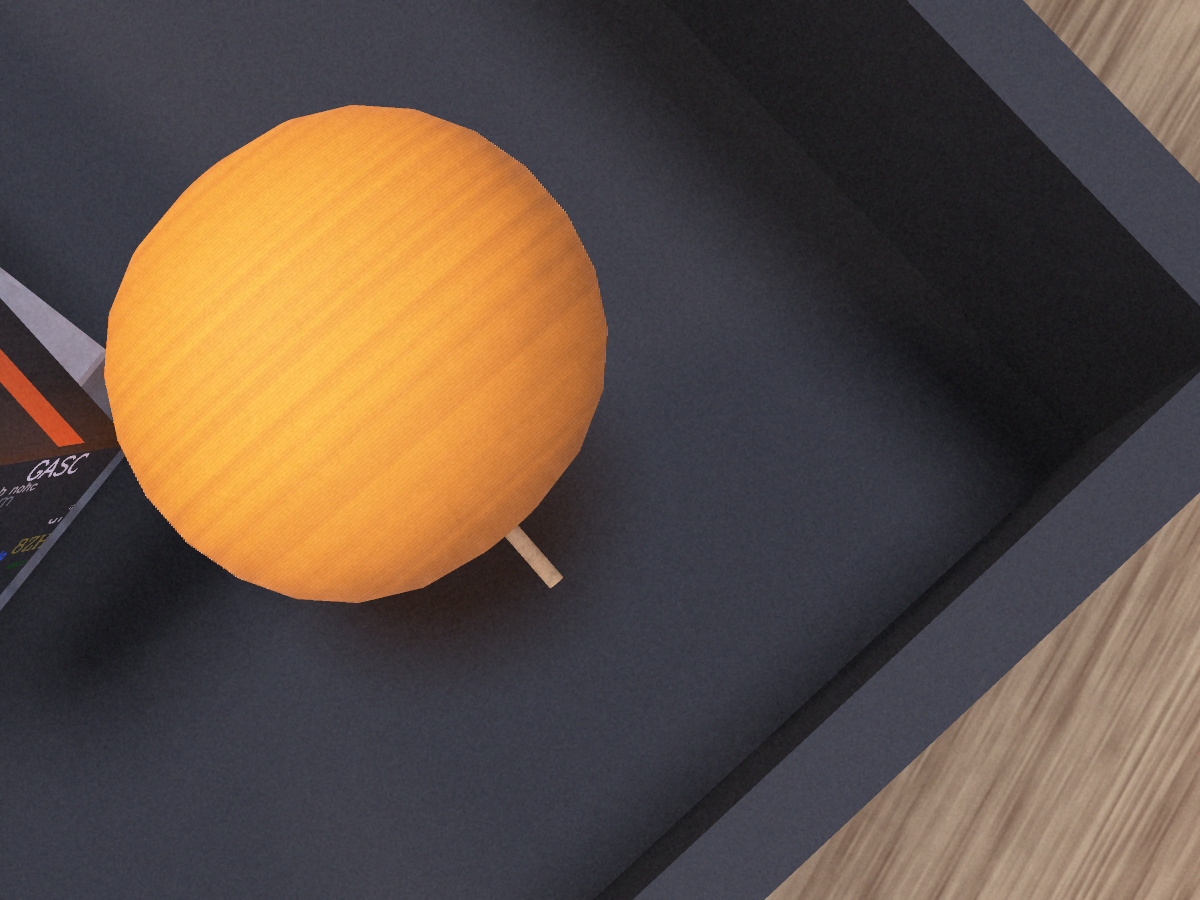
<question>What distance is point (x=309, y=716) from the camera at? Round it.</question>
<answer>0.48m.</answer>
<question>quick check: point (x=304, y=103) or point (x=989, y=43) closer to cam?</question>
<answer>Should be point (x=989, y=43).</answer>
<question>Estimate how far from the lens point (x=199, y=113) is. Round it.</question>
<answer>Estimated at 0.49m.</answer>
